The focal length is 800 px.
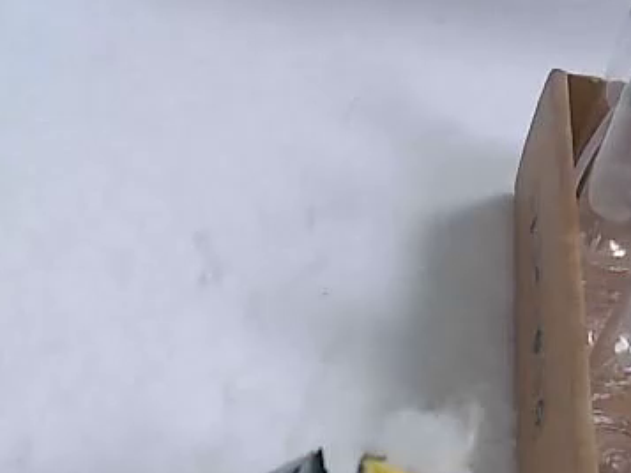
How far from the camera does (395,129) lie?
27.9cm

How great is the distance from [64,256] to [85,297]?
0.016 m

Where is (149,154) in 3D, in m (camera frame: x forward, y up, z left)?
(0.258, 0.025, 0.052)

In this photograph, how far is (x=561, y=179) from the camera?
210 millimetres

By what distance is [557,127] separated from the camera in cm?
22.4

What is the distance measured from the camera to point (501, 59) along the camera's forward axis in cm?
31.1

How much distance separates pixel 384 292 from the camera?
231mm

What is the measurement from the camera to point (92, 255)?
0.231 m

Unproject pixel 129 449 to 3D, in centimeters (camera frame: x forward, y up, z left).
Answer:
(19.6, -5.2, 4.5)

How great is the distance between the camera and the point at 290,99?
0.283m

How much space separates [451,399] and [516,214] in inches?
2.84

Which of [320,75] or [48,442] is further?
[320,75]

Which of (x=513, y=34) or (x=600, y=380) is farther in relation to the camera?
(x=513, y=34)

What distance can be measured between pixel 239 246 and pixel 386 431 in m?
0.072

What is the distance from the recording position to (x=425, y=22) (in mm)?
321

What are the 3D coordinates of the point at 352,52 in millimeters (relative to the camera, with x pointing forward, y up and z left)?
(304, 68, -14)

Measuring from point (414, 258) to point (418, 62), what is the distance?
96 mm

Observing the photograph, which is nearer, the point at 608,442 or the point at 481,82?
the point at 608,442

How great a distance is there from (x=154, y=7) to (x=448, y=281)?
0.157 metres

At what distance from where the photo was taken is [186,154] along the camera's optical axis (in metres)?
0.260

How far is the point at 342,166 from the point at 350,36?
71mm
